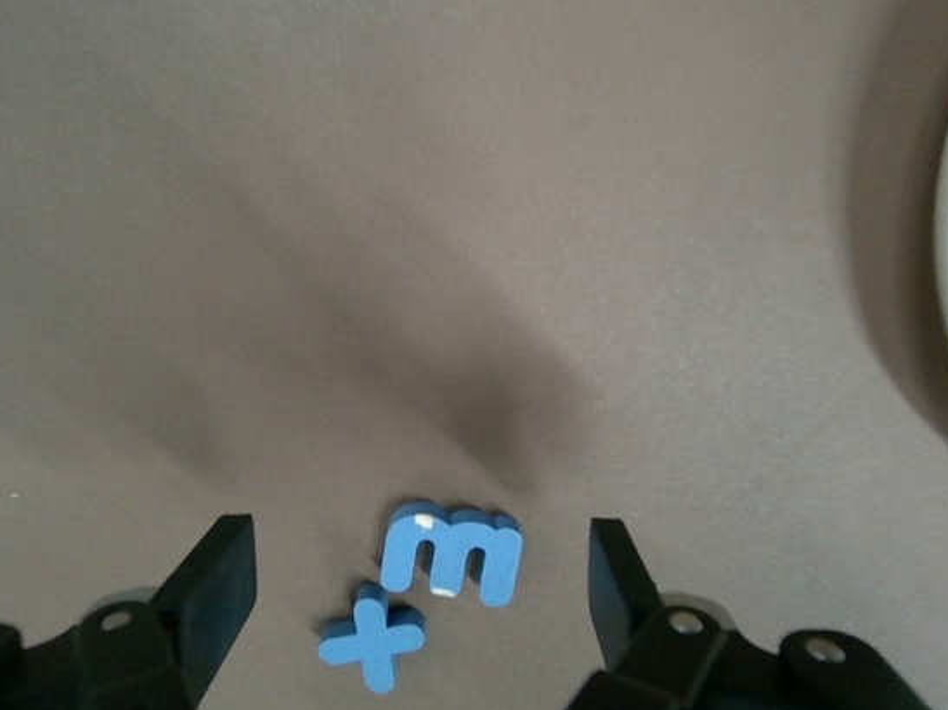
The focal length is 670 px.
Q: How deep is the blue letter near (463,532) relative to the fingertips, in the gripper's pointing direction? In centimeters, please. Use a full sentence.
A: In the gripper's forward direction, the gap from the tips to the blue letter near (463,532) measures 1.1 centimeters.
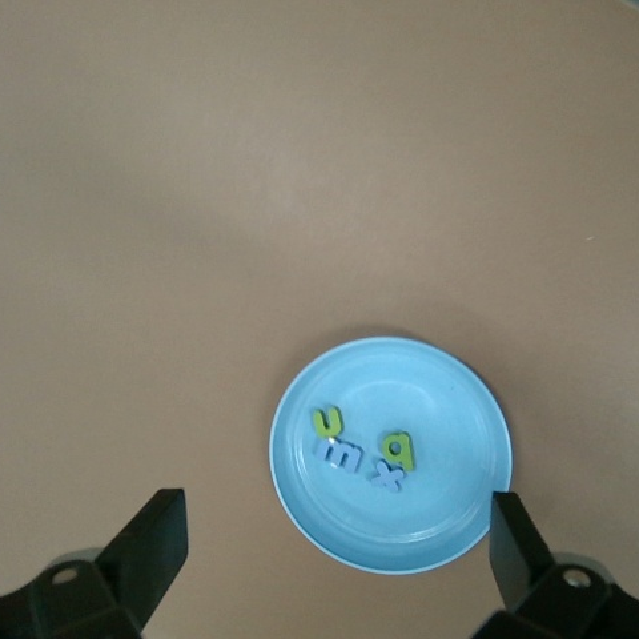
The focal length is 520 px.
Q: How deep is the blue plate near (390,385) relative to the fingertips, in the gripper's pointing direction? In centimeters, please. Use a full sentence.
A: In the gripper's forward direction, the gap from the tips to the blue plate near (390,385) measures 27.3 centimeters.
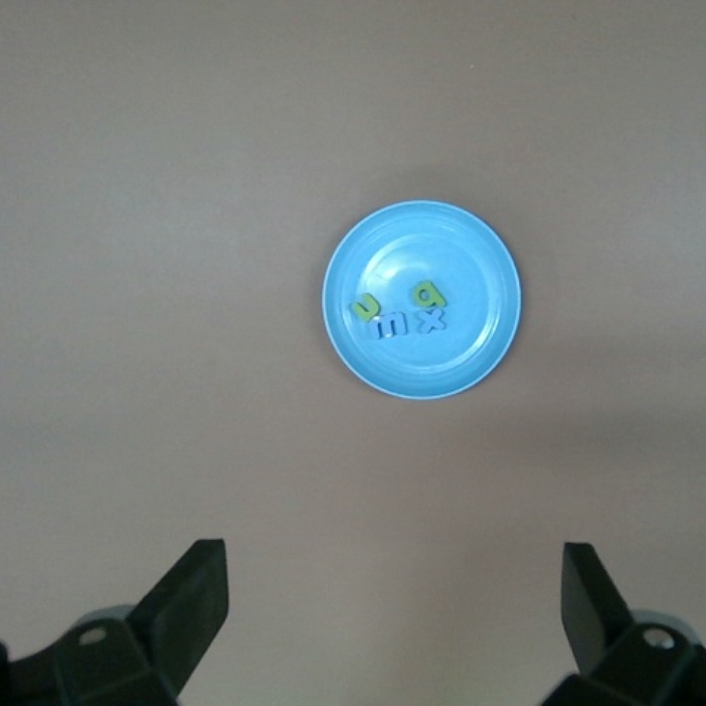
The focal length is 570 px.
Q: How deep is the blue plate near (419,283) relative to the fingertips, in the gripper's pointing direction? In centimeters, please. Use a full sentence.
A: In the gripper's forward direction, the gap from the tips to the blue plate near (419,283) measures 43.7 centimeters.
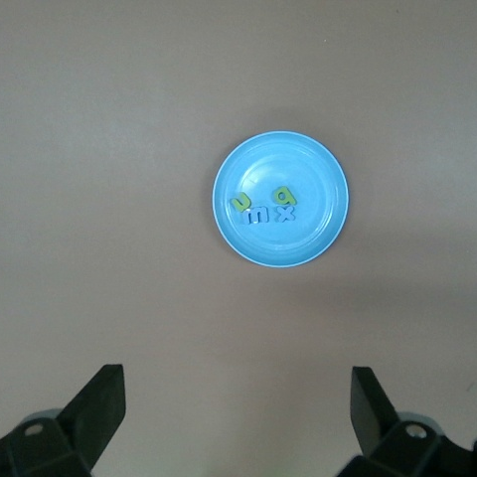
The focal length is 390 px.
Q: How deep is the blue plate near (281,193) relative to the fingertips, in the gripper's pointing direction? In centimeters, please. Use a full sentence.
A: In the gripper's forward direction, the gap from the tips to the blue plate near (281,193) measures 42.9 centimeters.
